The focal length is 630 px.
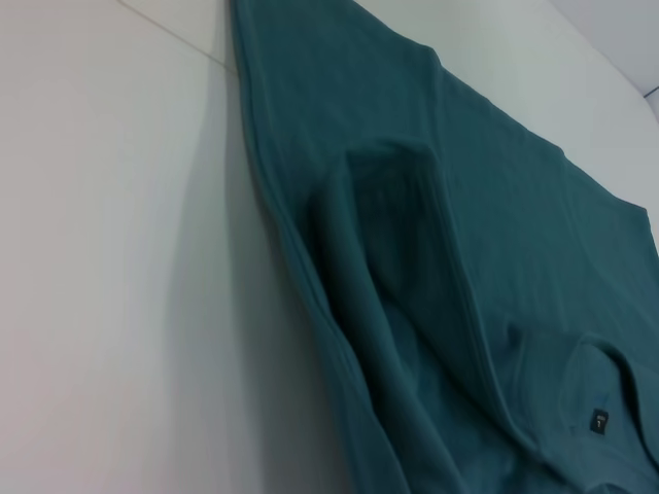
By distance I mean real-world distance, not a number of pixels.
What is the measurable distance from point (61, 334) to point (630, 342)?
1.476 ft

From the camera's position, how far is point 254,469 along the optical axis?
223 millimetres

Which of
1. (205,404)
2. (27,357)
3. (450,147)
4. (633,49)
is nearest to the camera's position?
(27,357)

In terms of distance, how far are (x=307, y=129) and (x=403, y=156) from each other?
5.5 cm

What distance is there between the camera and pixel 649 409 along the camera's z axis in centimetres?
45.6

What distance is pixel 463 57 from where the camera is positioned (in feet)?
1.891

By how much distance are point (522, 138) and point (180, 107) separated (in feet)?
1.215

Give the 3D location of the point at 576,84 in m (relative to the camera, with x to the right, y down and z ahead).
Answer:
(0.323, -0.212, 0.806)

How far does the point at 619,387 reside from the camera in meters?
0.443

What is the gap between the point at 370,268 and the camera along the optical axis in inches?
12.60

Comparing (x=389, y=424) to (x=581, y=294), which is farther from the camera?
(x=581, y=294)

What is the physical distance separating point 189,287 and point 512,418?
18.9cm

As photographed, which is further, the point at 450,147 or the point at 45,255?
the point at 450,147

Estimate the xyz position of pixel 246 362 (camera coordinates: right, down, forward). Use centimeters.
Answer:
(-2.9, 4.3, 24.4)

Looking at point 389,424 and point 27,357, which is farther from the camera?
point 389,424

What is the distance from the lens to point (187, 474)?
206mm

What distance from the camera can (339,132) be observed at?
367mm

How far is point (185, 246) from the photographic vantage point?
252 millimetres

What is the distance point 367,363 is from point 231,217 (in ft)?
0.286

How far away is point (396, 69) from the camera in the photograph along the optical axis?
460 millimetres

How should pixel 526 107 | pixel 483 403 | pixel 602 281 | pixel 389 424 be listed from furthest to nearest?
pixel 526 107 → pixel 602 281 → pixel 483 403 → pixel 389 424

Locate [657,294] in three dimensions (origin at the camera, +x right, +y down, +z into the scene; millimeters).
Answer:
(321, 42, 608)

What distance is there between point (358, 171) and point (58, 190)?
157 mm
